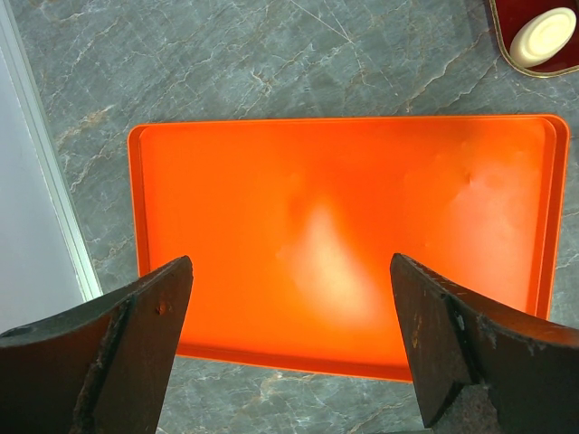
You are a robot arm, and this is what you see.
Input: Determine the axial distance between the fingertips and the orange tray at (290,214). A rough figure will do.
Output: Approximately 10 cm.
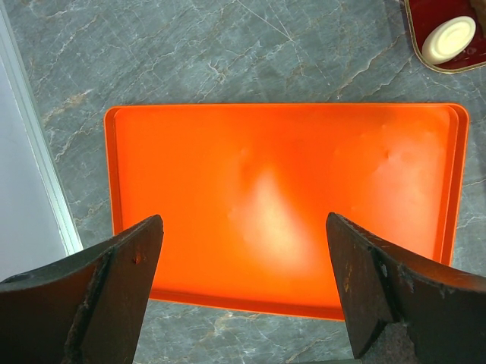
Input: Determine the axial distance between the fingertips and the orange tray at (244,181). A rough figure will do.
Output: Approximately 10 cm.
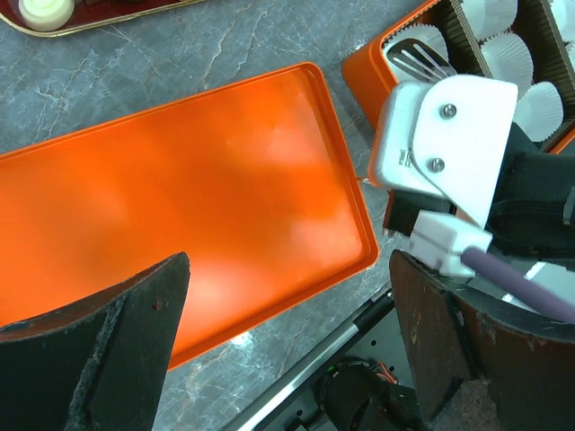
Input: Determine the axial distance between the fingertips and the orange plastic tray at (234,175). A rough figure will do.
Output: Approximately 14 cm.
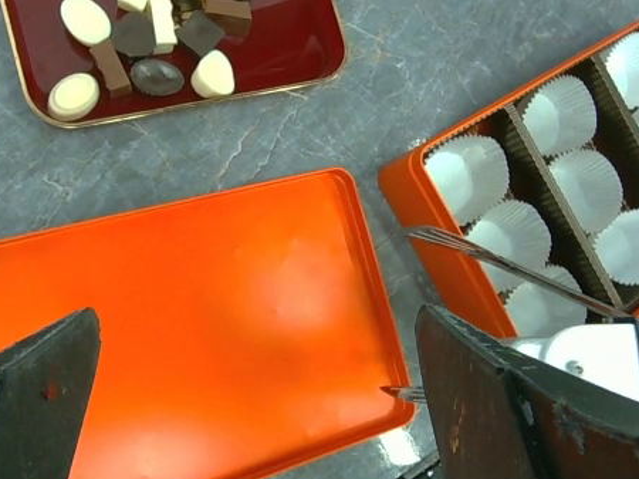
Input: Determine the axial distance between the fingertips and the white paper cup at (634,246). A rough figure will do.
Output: Approximately 22 cm.
